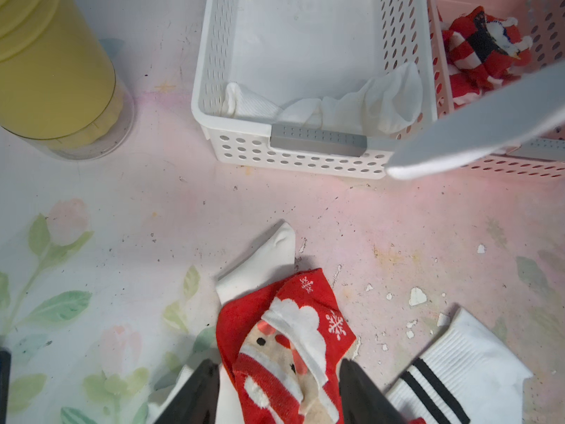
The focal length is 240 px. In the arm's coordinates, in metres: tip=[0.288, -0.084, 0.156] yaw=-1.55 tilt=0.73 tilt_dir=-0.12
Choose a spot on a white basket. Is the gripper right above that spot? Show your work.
White basket: at (298, 49)
Where the gripper would land: (263, 323)
Offset right in the picture ≈ 0.044 m
Offset up in the picture ≈ 0.313 m
Picture right, in the arm's axes = (cos(yaw), sin(yaw)) = (cos(-1.55), sin(-1.55)) = (0.021, -1.000)
Picture up, in the arm's axes = (-sin(yaw), cos(yaw)) = (1.000, 0.021)
Move = offset right · picture right + offset up · picture up = 0.044 · (0.021, -1.000) + 0.313 · (1.000, 0.021) = (0.314, -0.037) m
New position = tip + move = (0.288, -0.084) + (0.314, -0.037) = (0.602, -0.121) m
Distance to move = √(0.314² + (-0.037)²) = 0.316 m
Lined up (within 0.02 m)? 0.316 ≥ 0.02, so no
